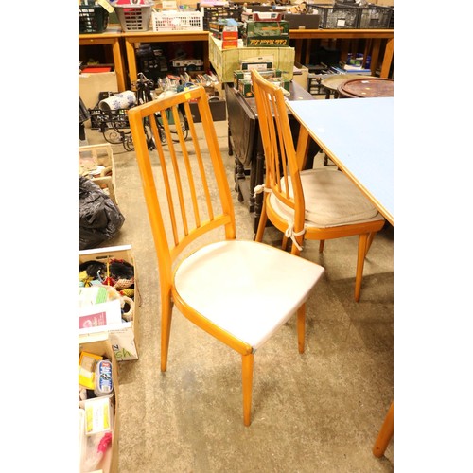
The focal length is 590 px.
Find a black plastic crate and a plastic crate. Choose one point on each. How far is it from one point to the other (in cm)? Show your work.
Black plastic crate: at (337, 16), depth: about 400.9 cm
Plastic crate: at (177, 21), depth: about 372.9 cm
Gap across the image: about 107.0 cm
Depth gap = 400.9 - 372.9 = 28.0 cm
Distance = sqrt(gap across the image^2 + depth gap^2) = sqrt(107.0^2 + 28.0^2) = 110.6 cm
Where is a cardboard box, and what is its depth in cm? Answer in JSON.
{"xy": [128, 328], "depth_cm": 201.9}
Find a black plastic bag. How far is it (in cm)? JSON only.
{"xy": [96, 215], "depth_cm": 249.3}
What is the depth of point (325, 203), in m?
2.146
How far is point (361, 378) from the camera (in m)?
2.076
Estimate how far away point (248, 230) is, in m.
2.684
